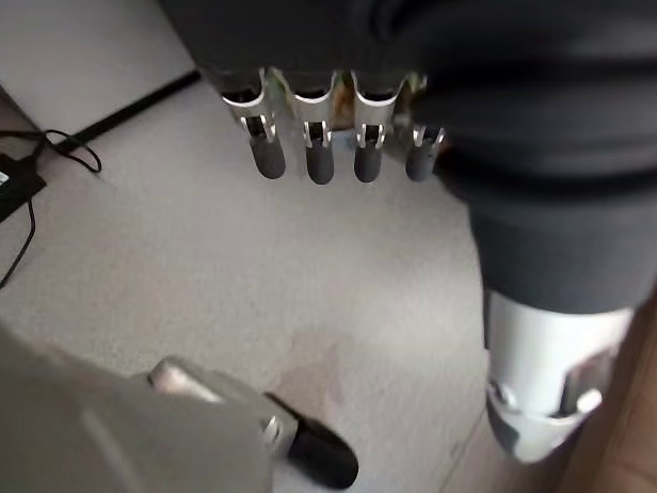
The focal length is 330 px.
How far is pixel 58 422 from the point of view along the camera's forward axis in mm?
156

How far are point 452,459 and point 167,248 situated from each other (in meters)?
0.68

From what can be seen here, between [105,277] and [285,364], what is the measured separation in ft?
1.32

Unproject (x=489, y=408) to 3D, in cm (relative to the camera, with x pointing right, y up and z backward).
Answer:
(7.2, -7.2, -14.4)

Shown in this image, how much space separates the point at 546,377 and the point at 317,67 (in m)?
0.12

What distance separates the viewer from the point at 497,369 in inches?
5.16

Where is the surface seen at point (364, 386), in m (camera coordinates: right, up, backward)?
(0.066, -0.258, -0.597)

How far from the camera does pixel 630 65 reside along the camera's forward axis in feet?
0.21

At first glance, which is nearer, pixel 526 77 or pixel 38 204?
pixel 526 77

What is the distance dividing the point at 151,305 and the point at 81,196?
313mm

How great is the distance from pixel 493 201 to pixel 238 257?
66.1 centimetres

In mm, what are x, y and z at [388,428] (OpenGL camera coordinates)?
(106, -320, -567)

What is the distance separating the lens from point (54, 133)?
79.8 cm

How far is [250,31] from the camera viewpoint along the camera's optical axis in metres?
0.07

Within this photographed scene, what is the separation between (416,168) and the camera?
0.564 feet

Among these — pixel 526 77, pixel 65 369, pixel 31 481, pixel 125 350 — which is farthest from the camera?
pixel 125 350

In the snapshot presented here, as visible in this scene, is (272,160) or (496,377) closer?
(496,377)

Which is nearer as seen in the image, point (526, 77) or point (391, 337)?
point (526, 77)

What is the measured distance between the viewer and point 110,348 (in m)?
0.61

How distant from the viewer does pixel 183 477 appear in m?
0.19

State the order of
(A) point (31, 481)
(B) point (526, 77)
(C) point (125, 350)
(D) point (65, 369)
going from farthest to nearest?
(C) point (125, 350) > (D) point (65, 369) > (A) point (31, 481) > (B) point (526, 77)

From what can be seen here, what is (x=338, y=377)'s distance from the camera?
0.60 metres

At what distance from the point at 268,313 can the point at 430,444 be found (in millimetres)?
376
